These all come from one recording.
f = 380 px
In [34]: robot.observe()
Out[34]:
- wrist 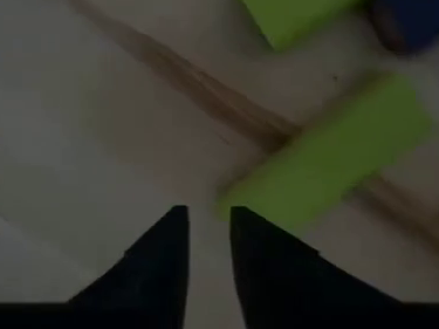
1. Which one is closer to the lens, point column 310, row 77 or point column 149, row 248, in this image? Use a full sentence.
Comparing point column 310, row 77 and point column 149, row 248, the smaller distance from the camera belongs to point column 149, row 248.
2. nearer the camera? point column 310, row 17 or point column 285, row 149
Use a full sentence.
Looking at point column 310, row 17 and point column 285, row 149, the camera sits closer to point column 310, row 17.
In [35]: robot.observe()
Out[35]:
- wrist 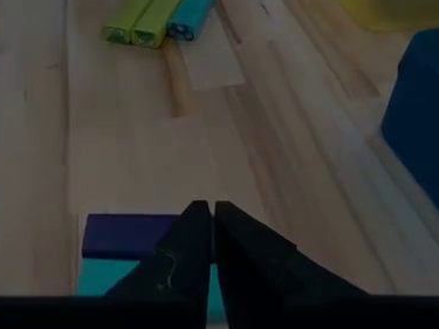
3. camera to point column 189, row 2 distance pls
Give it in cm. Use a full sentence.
The distance from the camera to point column 189, row 2 is 33.5 cm.
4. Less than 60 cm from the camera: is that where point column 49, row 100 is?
Yep.
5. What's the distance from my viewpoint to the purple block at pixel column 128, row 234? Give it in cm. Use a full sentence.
The camera depth at the purple block at pixel column 128, row 234 is 19.5 cm.
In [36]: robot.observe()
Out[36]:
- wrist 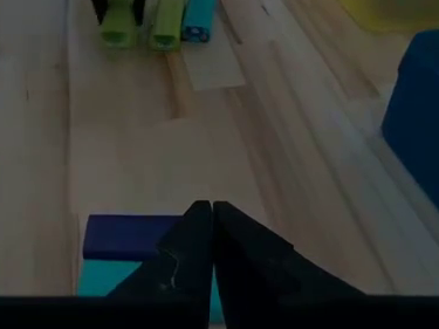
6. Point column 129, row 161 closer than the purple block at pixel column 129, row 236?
Nope.
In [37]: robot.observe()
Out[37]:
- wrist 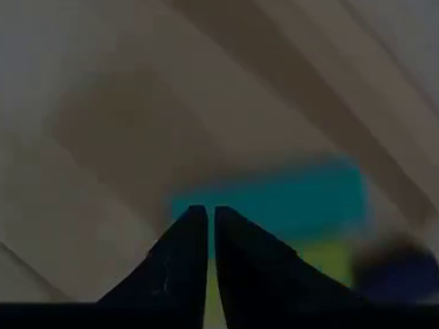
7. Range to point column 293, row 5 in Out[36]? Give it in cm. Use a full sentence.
Point column 293, row 5 in Out[36] appears at a camera distance of 37.2 cm.
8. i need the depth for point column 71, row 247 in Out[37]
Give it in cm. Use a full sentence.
Point column 71, row 247 in Out[37] lies at roughly 15.4 cm from the camera.
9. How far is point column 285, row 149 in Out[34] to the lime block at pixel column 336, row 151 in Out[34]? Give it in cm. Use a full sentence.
The straight-line distance between point column 285, row 149 in Out[34] and the lime block at pixel column 336, row 151 in Out[34] is 1.8 cm.
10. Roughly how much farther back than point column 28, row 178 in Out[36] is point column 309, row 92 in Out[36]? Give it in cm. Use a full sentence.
The difference in camera distance, point column 309, row 92 in Out[36] minus point column 28, row 178 in Out[36], is 7.1 cm.
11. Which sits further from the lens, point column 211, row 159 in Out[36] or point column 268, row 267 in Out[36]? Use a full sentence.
Between point column 268, row 267 in Out[36] and point column 211, row 159 in Out[36], the more distant from the lens is point column 211, row 159 in Out[36].
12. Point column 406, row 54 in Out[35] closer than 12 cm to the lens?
Nope.
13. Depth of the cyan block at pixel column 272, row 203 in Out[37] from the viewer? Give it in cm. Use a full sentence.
Along the camera's viewing axis, the cyan block at pixel column 272, row 203 in Out[37] is 15.9 cm out.
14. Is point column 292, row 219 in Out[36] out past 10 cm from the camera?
Yep.
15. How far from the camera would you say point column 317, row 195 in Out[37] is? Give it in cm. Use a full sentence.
Measured from the camera, point column 317, row 195 in Out[37] is 16.2 cm away.
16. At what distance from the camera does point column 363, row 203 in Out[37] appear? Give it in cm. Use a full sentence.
Relative to the camera, point column 363, row 203 in Out[37] sits at a depth of 17.1 cm.
